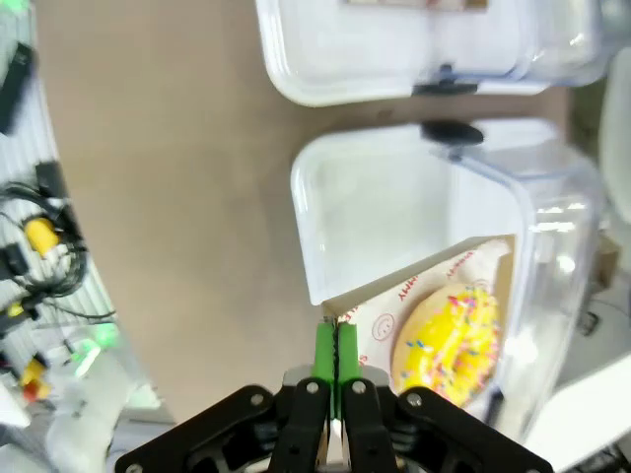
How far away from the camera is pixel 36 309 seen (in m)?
0.536

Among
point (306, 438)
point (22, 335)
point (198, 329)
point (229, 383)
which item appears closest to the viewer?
point (306, 438)

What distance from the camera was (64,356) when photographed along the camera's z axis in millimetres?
569

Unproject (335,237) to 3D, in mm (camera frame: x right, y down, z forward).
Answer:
(21, -7, 380)

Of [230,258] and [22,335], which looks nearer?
[230,258]

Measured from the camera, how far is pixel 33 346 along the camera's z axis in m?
0.591

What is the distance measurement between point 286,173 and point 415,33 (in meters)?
0.189

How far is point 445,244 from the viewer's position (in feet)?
1.297

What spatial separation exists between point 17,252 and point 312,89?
1.986 feet

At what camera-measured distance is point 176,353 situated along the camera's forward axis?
1.462 feet

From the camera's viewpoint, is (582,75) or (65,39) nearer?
(65,39)

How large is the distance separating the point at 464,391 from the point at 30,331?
808 mm

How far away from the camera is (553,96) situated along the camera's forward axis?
0.323 m

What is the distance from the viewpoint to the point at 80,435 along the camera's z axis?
43.0 centimetres

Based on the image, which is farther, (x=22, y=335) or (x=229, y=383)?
(x=22, y=335)

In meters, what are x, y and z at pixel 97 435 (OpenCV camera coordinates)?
(-0.371, 0.321, 0.460)

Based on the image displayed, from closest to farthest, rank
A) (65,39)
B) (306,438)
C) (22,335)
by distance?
(306,438), (65,39), (22,335)

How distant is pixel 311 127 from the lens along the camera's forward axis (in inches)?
13.11

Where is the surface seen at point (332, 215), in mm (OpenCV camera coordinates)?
(17, -31, 368)

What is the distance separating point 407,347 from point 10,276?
0.707 metres

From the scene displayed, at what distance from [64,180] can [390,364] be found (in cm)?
38.1

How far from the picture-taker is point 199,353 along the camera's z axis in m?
0.449

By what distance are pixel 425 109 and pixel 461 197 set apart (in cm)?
10.5
